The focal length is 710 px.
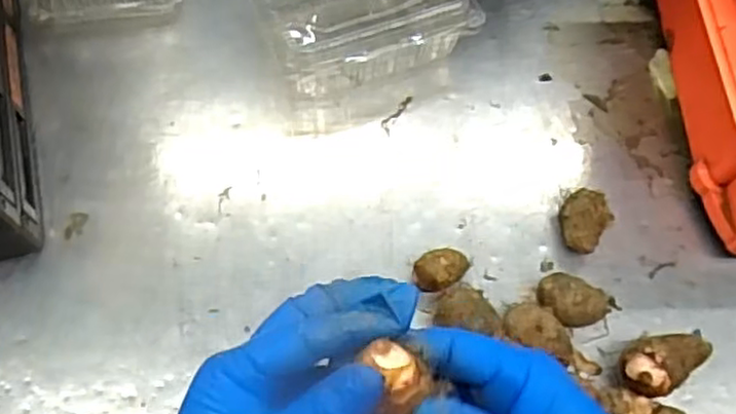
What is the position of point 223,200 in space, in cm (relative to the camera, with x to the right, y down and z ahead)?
(-11.7, -0.5, 57.2)

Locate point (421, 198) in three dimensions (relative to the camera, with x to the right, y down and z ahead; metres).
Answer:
(0.044, -0.007, 0.582)

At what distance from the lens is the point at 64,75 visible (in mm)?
609

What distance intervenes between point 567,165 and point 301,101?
233 millimetres

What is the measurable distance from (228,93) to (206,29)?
0.243 ft

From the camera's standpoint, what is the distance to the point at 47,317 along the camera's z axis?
1.726 feet

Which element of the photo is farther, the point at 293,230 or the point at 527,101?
the point at 527,101

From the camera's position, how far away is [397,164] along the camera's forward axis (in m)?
0.592

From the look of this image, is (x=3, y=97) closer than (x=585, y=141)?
Yes

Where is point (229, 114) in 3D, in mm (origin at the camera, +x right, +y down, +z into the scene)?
(-119, -80, 608)

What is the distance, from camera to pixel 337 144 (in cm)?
59.9

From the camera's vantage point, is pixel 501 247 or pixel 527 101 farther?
pixel 527 101

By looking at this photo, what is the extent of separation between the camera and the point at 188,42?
63.3 cm

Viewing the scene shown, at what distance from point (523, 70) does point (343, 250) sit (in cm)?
23.9

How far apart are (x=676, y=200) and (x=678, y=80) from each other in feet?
0.358

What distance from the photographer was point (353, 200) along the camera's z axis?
0.575 m

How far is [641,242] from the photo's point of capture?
579 millimetres

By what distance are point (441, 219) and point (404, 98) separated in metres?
0.117

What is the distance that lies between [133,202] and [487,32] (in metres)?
0.350

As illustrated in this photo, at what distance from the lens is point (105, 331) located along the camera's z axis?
20.69 inches

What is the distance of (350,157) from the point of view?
1.945ft
